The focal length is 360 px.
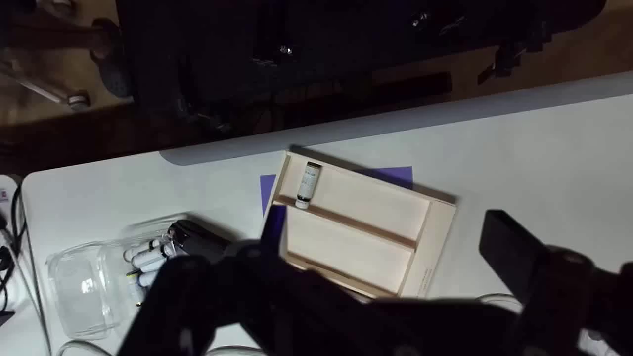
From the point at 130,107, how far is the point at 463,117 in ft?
4.918

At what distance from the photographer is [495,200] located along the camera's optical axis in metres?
0.572

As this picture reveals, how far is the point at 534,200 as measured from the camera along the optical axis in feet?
1.844

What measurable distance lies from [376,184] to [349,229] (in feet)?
0.290

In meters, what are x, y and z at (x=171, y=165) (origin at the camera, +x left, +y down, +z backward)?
(0.267, -0.025, -0.661)

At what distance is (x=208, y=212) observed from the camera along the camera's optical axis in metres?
0.654

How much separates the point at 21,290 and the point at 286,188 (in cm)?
59.1

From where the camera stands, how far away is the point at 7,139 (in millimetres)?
1723

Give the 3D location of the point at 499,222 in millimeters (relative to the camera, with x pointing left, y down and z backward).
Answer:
(-73, 17, -147)

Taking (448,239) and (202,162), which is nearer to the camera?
(448,239)

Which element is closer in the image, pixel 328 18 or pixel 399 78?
pixel 328 18

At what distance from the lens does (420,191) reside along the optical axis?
589mm

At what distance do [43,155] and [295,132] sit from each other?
64.76 inches

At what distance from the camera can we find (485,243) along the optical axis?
0.518 ft

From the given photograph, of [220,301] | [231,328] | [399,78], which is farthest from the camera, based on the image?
[399,78]

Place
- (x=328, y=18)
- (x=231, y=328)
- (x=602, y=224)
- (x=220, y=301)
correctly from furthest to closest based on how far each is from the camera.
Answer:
(x=328, y=18)
(x=231, y=328)
(x=602, y=224)
(x=220, y=301)

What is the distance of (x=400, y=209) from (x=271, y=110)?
0.808 metres

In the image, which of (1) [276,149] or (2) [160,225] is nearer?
(1) [276,149]

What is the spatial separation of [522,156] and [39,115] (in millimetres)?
1979

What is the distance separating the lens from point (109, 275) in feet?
2.287

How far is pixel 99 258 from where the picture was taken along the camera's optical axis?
0.698 meters

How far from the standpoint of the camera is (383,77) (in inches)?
53.02

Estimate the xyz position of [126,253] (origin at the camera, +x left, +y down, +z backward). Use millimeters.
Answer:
(362, 141, -685)
